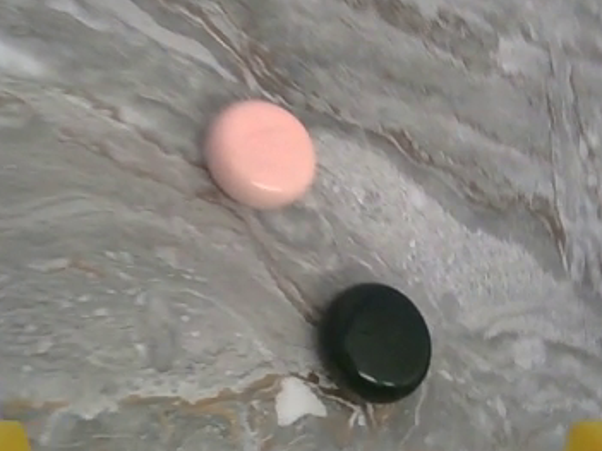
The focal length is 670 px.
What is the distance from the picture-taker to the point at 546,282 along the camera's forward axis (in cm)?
36.4

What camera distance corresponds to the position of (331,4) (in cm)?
37.1

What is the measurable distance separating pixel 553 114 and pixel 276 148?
9.12 inches

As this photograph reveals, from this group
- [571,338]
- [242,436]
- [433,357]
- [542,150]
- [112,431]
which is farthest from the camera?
[542,150]

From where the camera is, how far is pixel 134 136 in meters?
0.276

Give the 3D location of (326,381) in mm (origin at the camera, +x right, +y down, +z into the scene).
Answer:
(10, 63, 274)

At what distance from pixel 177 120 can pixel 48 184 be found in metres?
0.065

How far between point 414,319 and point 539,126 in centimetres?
19.9

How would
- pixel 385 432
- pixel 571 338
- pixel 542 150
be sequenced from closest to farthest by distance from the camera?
1. pixel 385 432
2. pixel 571 338
3. pixel 542 150

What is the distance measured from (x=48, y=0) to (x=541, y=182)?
283 mm

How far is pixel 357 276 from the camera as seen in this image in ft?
0.994

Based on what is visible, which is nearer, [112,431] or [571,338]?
[112,431]

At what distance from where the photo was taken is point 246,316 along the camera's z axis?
26.8 centimetres

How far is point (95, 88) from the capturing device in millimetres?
275

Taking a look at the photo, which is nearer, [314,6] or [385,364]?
[385,364]

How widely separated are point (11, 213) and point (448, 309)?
19.8 centimetres

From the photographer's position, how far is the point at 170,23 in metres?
0.310

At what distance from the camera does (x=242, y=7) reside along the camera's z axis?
33.7cm

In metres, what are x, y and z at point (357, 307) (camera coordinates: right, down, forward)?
(0.022, 0.033, 0.272)

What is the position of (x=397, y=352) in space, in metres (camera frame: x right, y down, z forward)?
(0.038, 0.050, 0.272)

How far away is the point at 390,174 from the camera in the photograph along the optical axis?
34.0 centimetres

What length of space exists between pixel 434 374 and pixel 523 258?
0.098 m

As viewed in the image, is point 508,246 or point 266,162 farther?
point 508,246
